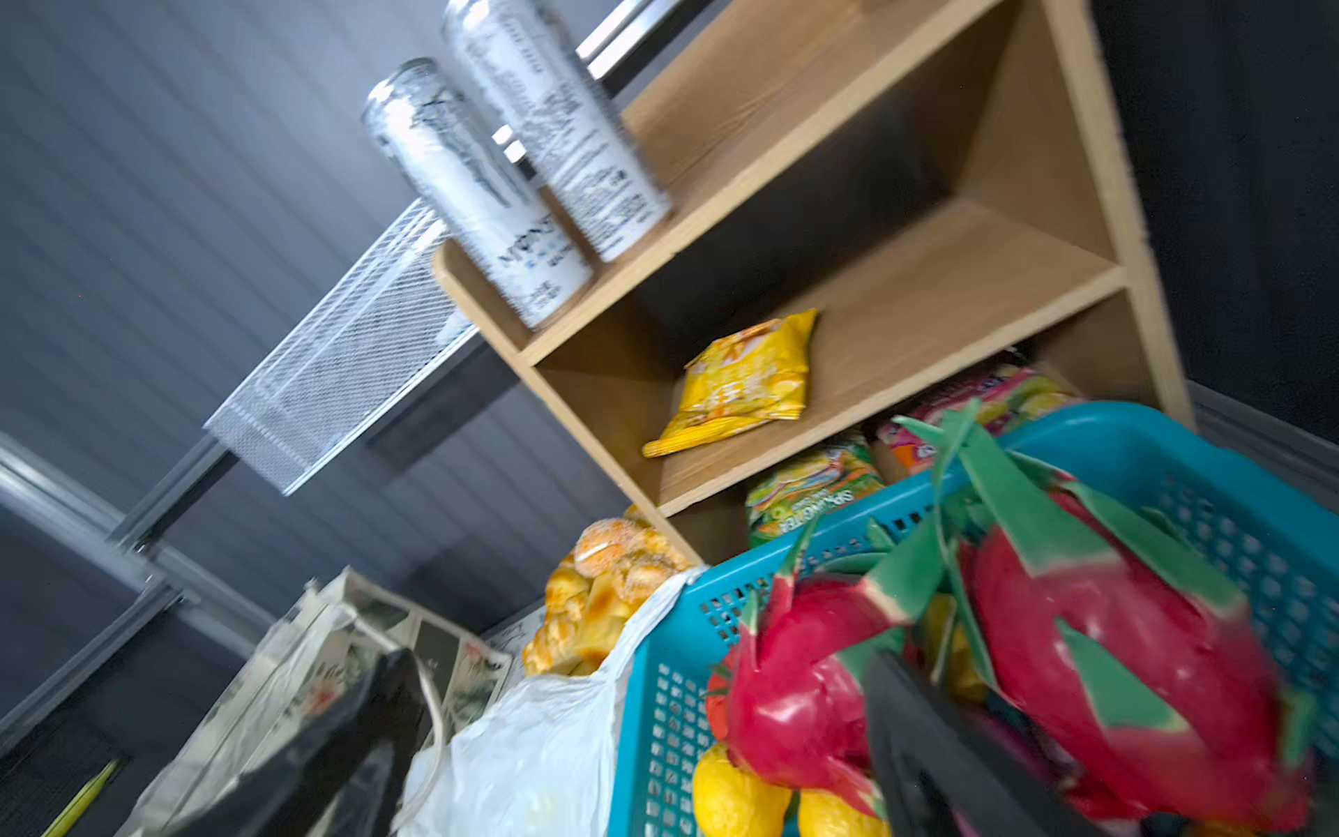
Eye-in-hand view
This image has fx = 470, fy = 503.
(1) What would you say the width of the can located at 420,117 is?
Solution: Around 5.0 cm
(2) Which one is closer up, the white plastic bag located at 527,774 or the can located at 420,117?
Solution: The can
